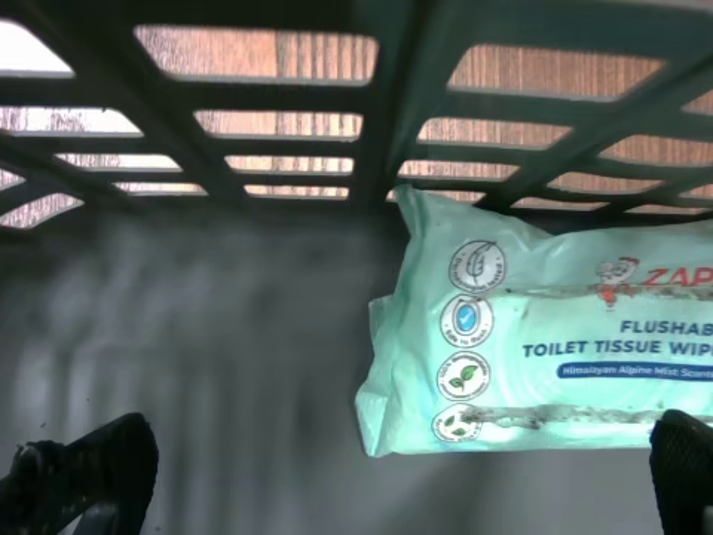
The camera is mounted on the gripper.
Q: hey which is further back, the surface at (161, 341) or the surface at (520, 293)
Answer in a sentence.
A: The surface at (161, 341), it's more distant.
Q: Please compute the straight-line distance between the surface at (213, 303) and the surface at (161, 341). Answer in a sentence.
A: My estimate is 0.019 m.
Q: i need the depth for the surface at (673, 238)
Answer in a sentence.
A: That's 0.120 m.
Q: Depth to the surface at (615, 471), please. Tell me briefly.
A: Roughly 0.160 m.
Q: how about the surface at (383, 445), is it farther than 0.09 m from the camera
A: yes
